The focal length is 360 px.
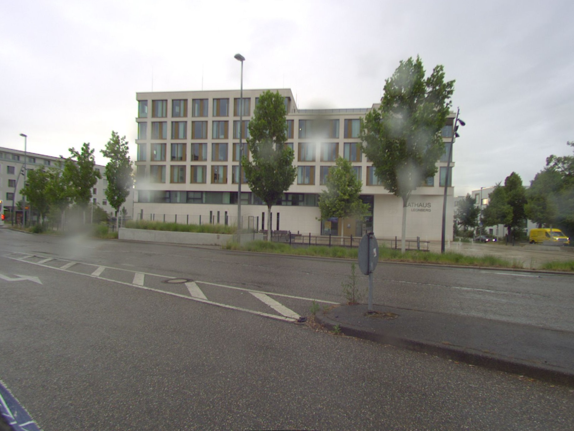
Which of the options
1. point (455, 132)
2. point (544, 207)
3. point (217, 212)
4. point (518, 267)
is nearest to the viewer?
point (518, 267)

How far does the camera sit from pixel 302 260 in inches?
586

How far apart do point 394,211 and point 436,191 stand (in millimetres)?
6133

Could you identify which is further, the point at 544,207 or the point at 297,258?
the point at 544,207

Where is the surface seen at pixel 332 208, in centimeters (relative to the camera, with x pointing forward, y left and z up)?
(2816, -352, 50)

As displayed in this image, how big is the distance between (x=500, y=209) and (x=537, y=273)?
38.9 metres

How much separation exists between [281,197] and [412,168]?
681cm

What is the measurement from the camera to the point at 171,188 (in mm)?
54094

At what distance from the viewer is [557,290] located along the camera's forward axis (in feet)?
25.5

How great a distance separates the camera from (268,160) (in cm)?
1787

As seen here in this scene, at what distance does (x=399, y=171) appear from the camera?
47.9ft

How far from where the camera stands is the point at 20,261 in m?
13.1

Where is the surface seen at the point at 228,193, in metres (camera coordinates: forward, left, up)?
(53.09, 8.71, 3.26)

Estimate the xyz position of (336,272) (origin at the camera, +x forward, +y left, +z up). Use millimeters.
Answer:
(10376, -1419, -1605)

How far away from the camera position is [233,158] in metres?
53.1

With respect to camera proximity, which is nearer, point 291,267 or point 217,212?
point 291,267

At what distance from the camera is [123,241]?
2297 centimetres

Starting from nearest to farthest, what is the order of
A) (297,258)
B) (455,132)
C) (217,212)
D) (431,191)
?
(297,258) < (455,132) < (431,191) < (217,212)

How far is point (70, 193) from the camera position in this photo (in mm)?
31840

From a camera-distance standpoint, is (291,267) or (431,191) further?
(431,191)

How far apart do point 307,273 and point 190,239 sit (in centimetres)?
1199

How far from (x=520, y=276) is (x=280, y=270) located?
6625 millimetres

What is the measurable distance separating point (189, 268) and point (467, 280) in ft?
25.9
